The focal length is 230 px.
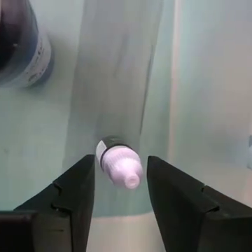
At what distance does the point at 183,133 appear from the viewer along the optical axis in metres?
0.144

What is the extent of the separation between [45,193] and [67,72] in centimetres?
7.5

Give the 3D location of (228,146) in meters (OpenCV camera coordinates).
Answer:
(0.065, 0.013, 0.152)

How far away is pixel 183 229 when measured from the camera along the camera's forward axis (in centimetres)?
7.3

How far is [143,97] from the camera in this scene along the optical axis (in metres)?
0.134

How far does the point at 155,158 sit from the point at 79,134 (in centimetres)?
4.9

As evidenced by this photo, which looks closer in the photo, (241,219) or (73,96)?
(241,219)

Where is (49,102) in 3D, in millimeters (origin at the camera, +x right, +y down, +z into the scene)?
(-42, -13, 122)

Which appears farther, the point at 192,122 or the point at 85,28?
the point at 192,122

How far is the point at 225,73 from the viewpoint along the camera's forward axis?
0.472ft

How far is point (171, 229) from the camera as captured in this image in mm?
81

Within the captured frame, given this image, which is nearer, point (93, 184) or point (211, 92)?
point (93, 184)

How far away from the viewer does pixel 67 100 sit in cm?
12.4

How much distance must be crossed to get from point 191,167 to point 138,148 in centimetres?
3.8

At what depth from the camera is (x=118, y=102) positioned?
0.429 ft

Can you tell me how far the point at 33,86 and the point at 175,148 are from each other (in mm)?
91

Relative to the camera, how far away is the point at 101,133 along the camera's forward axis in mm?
131
